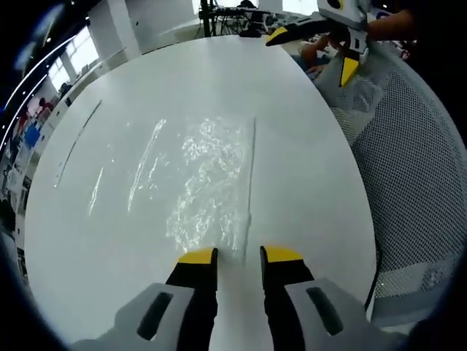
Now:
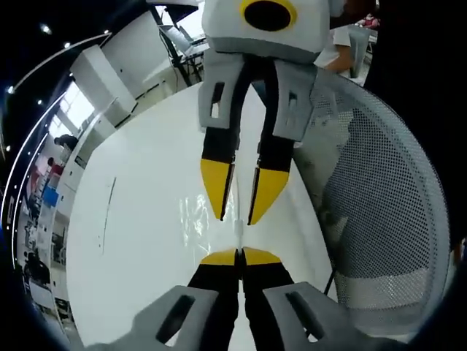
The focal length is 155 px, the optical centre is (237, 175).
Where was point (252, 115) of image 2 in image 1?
[282, 63]
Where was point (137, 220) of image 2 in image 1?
[109, 139]
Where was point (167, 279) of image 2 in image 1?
[123, 225]
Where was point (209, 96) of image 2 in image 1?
moved
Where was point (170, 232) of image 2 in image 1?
[148, 152]
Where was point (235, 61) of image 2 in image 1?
moved
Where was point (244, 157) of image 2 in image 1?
[272, 88]
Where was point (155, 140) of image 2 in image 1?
[162, 67]
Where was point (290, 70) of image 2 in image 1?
moved
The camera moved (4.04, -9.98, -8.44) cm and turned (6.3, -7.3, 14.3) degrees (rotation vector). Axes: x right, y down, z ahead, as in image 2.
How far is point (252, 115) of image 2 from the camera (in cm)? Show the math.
In image 1: (282, 63)
Lens distortion: too large to triangulate
Estimated depth ≈ 39.2 cm
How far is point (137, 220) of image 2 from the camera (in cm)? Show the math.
In image 1: (109, 139)
Lens distortion: too large to triangulate
Estimated depth ≈ 32.1 cm
